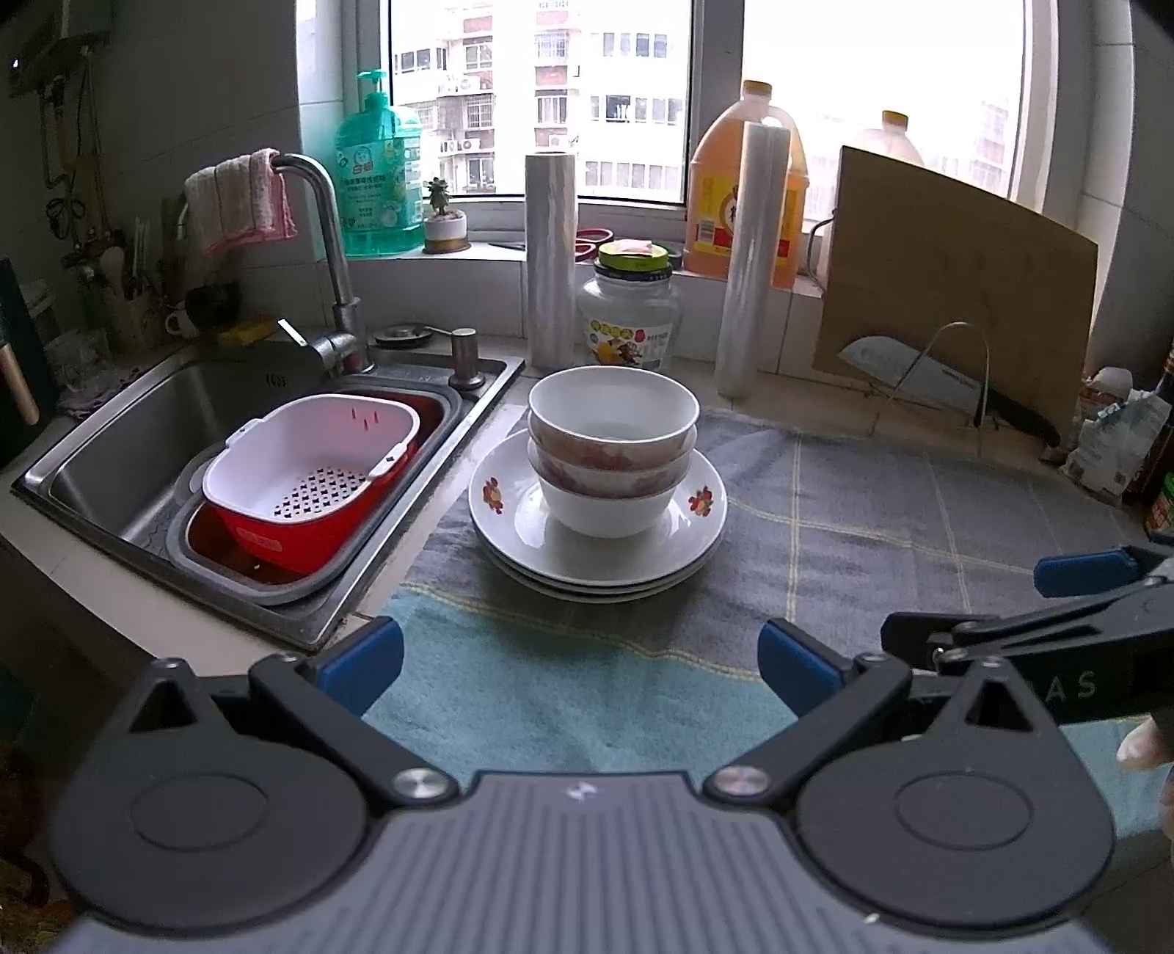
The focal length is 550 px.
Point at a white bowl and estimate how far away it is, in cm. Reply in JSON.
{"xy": [588, 514], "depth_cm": 34.2}
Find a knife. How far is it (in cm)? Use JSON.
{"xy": [878, 356], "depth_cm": 50.0}
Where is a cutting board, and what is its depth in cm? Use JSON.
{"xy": [927, 249], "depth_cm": 45.3}
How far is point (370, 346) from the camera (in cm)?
67.0
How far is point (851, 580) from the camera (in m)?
0.374
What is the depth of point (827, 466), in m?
0.488
